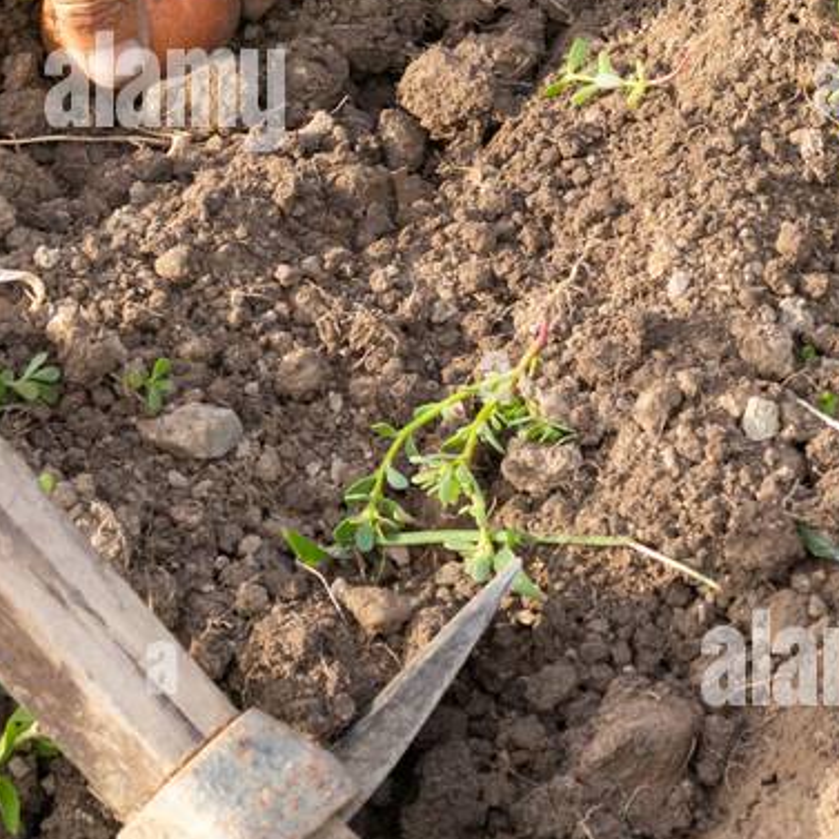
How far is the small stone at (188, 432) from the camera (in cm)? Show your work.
Opposite edges: (146, 425), (241, 442)
Actual size ≈ 9.4 cm
Size in the image = sqrt((241 - 146)^2 + (442 - 425)^2) = 97 px
Focal length ≈ 2820 px
Distance from the camera = focal length * actual size / size in the image = 2820 * 9.4 / 97 = 273.3 cm
